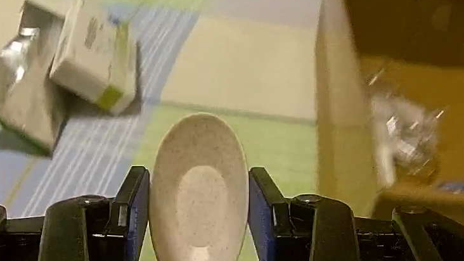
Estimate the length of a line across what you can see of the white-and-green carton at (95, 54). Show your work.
Physical size ≈ 8.1 cm
Edge pixels: (61, 35), (139, 80)
Apparent size = √((139 - 61)² + (80 - 35)²) = 90 px
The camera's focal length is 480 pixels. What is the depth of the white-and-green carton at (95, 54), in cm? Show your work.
Depth = focal length · physical size / apparent size = 480 · 8.1 / 90 = 43.2 cm
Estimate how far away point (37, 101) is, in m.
0.372
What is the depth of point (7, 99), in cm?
36.0
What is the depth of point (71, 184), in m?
0.338
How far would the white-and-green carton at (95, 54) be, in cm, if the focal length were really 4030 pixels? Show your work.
Depth = focal length · physical size / apparent size = 4030 · 8.1 / 90 = 362.7 cm
